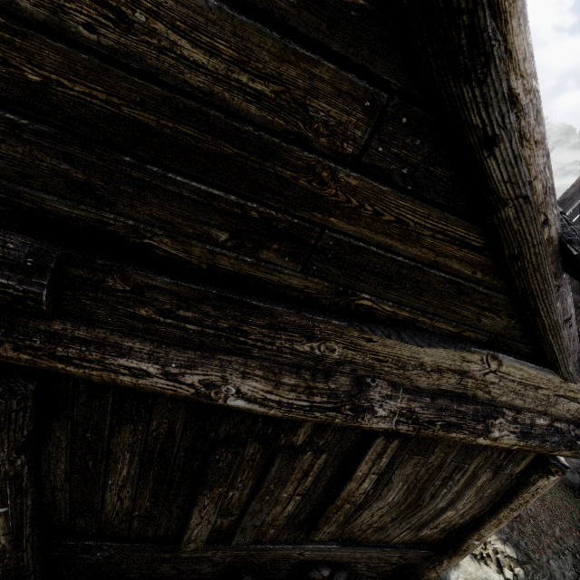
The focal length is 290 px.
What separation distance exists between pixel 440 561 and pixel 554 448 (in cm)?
243

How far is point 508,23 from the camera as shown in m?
0.92

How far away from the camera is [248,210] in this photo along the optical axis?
1376 millimetres

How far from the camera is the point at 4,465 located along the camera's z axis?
68.9 inches

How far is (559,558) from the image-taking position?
7488mm

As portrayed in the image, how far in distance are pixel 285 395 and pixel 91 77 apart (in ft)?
5.81

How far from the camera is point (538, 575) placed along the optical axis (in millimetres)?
7070

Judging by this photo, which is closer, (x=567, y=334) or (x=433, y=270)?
(x=433, y=270)

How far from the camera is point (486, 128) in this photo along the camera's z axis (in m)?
1.10

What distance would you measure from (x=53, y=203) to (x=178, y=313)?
0.75 m

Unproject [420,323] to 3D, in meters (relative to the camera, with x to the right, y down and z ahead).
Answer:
(0.85, 0.22, 1.90)

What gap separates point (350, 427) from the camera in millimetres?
2207

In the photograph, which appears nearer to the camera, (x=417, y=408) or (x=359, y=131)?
(x=359, y=131)

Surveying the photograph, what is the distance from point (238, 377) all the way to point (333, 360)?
2.00ft

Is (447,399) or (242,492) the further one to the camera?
(242,492)

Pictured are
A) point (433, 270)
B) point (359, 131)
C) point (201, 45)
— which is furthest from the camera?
point (433, 270)

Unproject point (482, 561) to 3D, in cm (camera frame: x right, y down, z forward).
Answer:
(460, 648, 693)

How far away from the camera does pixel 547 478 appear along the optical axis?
2.84 metres

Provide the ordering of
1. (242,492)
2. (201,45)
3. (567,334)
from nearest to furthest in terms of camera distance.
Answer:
(201,45), (567,334), (242,492)

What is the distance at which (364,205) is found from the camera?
1.38 metres

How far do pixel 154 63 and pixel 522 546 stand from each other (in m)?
11.6

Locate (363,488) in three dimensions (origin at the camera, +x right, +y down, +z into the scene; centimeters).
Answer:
(64, 172, 252)

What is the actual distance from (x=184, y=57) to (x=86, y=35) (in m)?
0.32
